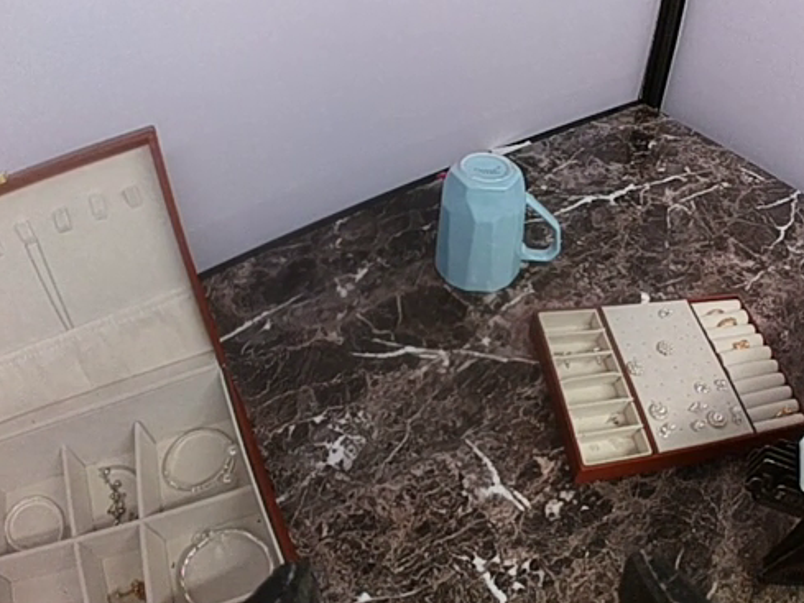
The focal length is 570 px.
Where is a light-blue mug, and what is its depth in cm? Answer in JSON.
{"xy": [482, 248], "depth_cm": 49.2}
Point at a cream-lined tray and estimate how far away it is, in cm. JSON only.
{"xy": [673, 383], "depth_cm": 42.7}
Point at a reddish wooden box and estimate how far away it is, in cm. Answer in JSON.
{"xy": [87, 359], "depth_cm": 33.8}
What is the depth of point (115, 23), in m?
0.35
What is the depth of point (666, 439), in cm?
38.8
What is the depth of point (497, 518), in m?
0.37
